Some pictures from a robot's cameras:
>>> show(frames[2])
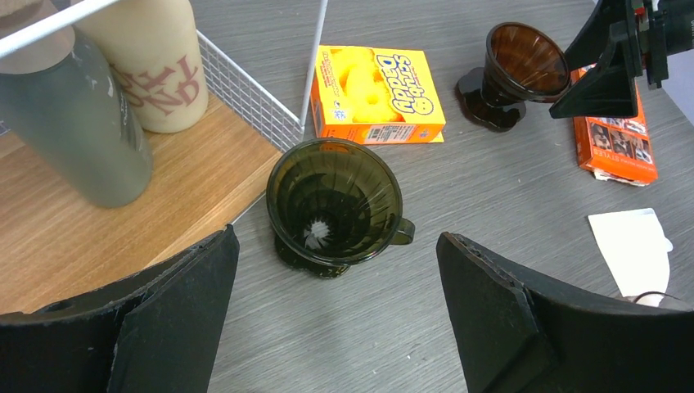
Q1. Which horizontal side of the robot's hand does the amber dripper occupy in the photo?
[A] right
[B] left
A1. A

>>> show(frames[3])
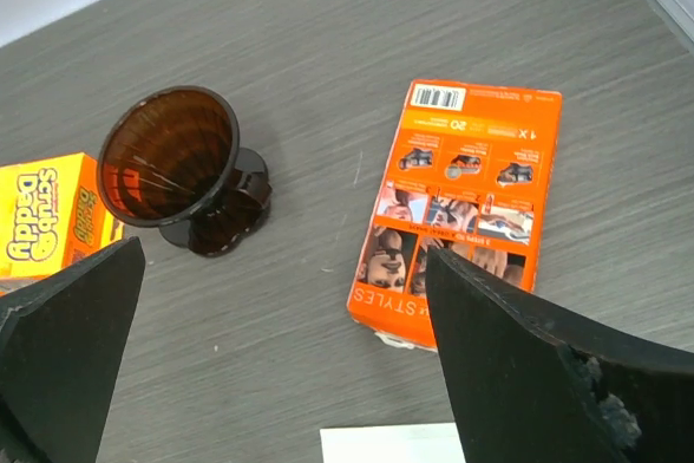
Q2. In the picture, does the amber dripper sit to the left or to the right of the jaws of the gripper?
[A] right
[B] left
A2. B

